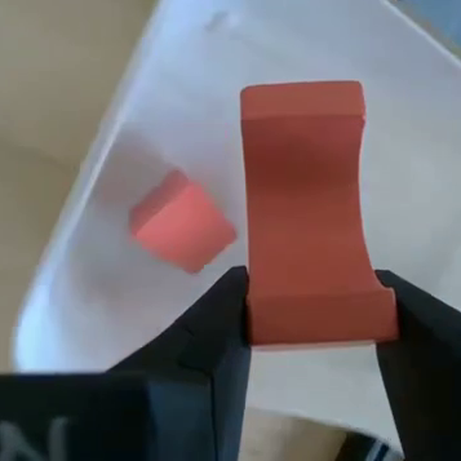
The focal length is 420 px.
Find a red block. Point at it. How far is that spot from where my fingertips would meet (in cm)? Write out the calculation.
Where the fingertips would meet: pixel (304, 300), depth ≈ 10.9 cm
Red block: pixel (301, 190), depth ≈ 9.5 cm
Forward = object depth - fingertip depth = 9.5 - 10.9 = -1.4 cm
Right of the fingertips ≈ -0.2 cm
Down from the fingertips ≈ -2.7 cm
Straight-line distance = sqrt(forward^2 + right^2 + down^2) = sqrt((-1.4)^2 + (-0.2)^2 + (-2.7)^2) = 3.0 cm
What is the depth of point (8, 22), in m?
0.153
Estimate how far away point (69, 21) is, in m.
0.160
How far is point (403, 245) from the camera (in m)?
0.228
